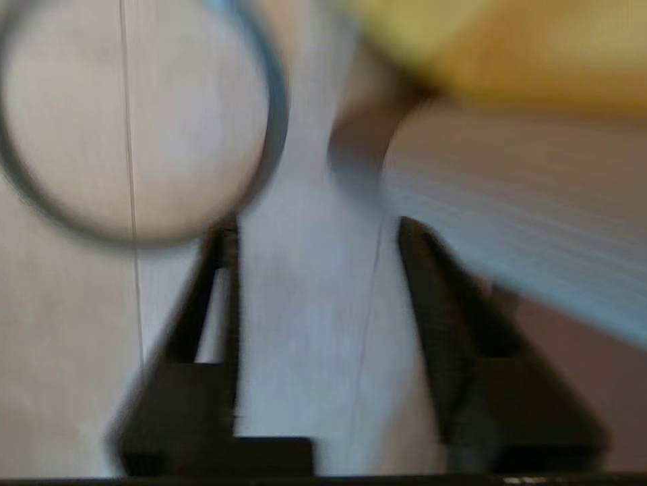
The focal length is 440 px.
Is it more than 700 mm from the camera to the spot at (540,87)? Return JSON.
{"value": false}
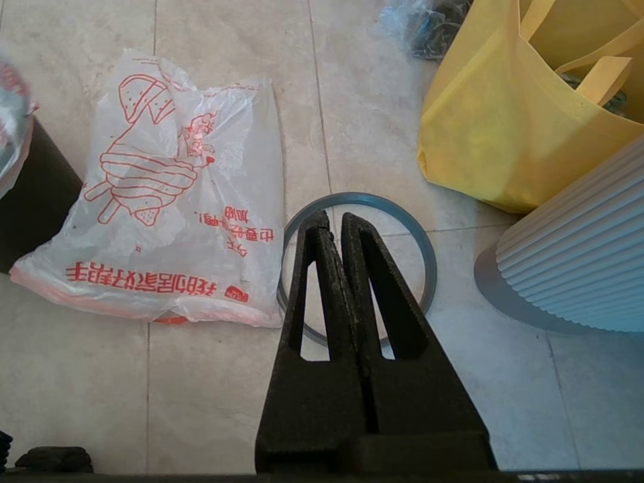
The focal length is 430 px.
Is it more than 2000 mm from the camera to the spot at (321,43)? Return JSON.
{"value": false}
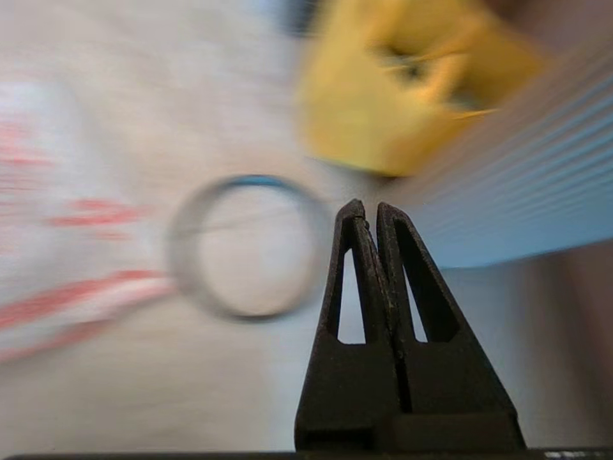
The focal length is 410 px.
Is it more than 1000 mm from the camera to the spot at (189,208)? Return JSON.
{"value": false}
